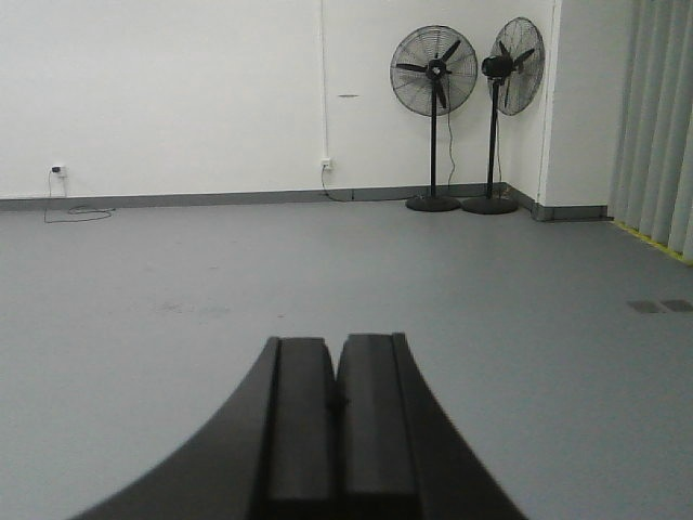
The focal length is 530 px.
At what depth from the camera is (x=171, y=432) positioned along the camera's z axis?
1.56m

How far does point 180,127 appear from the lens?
3.92m

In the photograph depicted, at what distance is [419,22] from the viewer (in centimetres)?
371.2

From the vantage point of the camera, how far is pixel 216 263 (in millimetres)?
2895

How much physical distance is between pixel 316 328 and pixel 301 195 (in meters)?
2.08

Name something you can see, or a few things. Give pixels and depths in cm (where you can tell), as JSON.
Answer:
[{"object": "wall", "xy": [164, 88], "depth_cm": 383.8}, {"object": "fans", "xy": [433, 70], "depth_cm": 361.3}, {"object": "socket", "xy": [57, 169], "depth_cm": 401.5}, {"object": "cable", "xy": [76, 212]}]

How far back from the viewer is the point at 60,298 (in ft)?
8.30

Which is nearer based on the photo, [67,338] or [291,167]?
[67,338]

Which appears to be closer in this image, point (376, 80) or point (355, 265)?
point (355, 265)

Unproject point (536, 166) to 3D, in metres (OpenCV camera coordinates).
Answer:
(1.283, -0.469, 3.421)

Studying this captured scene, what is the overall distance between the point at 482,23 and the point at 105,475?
349.3cm

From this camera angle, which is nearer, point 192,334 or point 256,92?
point 192,334

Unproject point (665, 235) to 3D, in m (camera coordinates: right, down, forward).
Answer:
(1.702, -0.024, 2.784)

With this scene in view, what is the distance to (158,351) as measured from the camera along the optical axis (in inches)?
79.20

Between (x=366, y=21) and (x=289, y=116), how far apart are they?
2.772 ft

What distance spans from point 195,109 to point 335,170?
110.5cm

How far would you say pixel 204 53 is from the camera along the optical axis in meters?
3.77

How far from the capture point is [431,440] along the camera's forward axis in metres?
0.09
